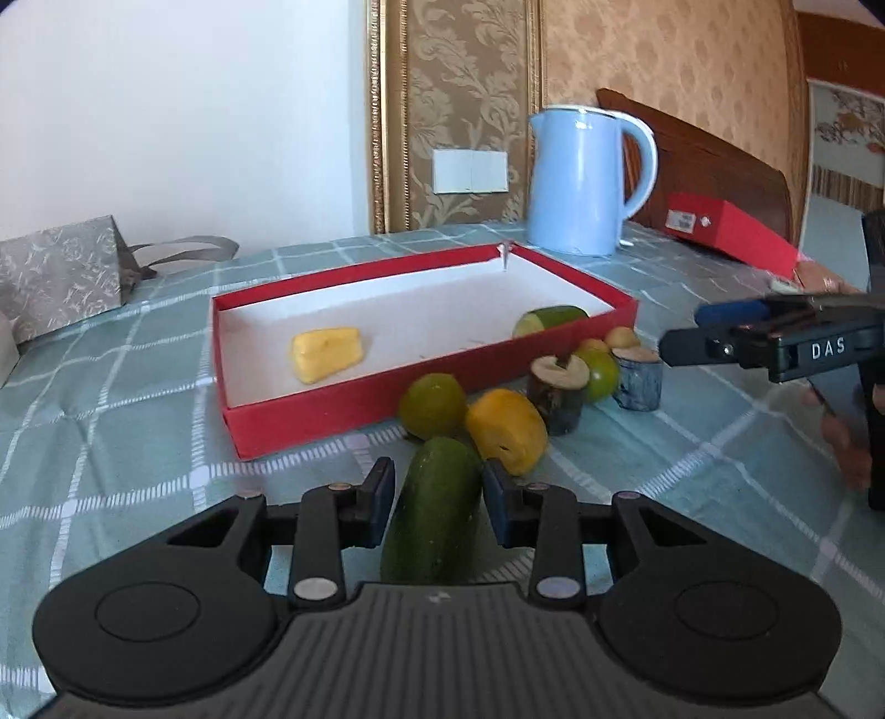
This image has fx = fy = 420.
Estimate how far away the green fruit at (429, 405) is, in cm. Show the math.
True span ≈ 3.6 cm
Edge pixels: (397, 410), (467, 401)
Span in pixels = √((467 - 397)² + (410 - 401)²) = 71 px
Depth = focal length × true span / span in pixels = 420 × 3.6 / 71 = 21.3 cm
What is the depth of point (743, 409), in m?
0.24
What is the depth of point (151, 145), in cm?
53.9
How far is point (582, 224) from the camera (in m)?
0.57
